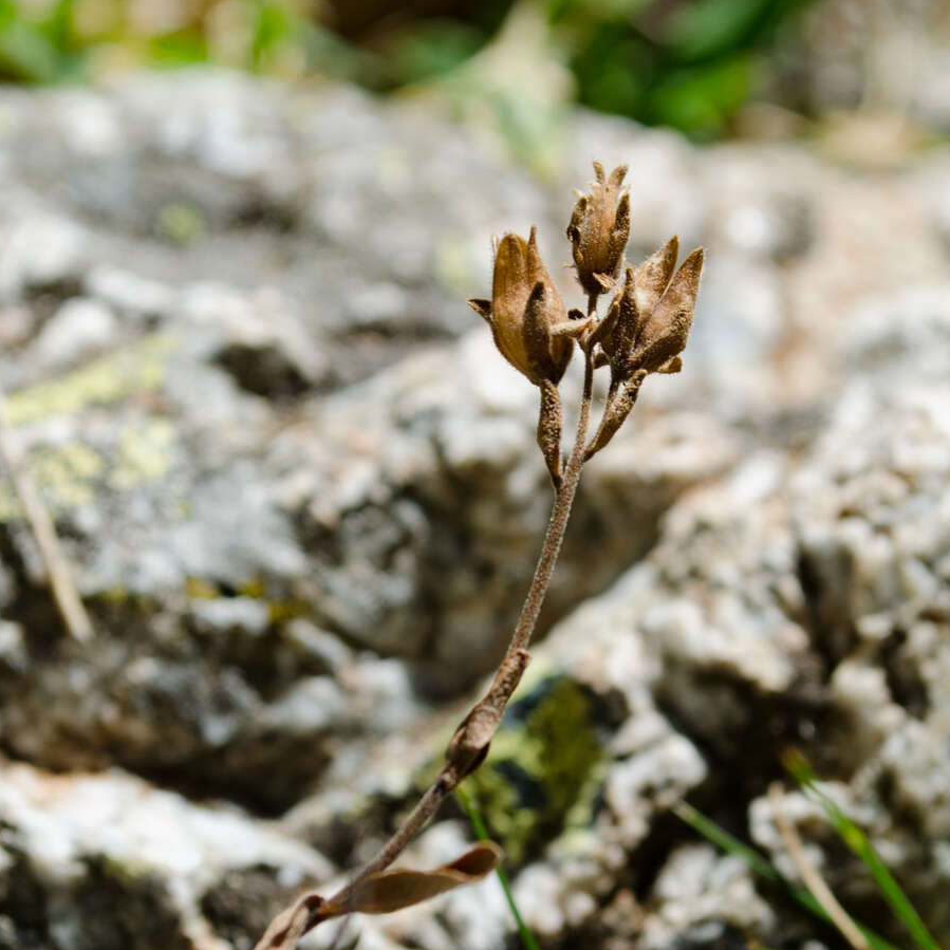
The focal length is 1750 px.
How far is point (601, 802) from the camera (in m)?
0.11
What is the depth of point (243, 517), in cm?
11.8
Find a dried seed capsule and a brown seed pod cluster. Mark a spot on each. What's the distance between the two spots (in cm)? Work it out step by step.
Dried seed capsule: at (525, 311), depth ~ 8.8 cm
Brown seed pod cluster: at (592, 331), depth ~ 8.9 cm
Difference across the image ~ 0.4 cm
Depth difference = 8.9 - 8.8 = 0.1 cm
Straight-line distance = sqrt(difference across the image**2 + depth difference**2) = sqrt(0.4**2 + 0.1**2) = 0.4 cm
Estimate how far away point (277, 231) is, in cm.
13.8
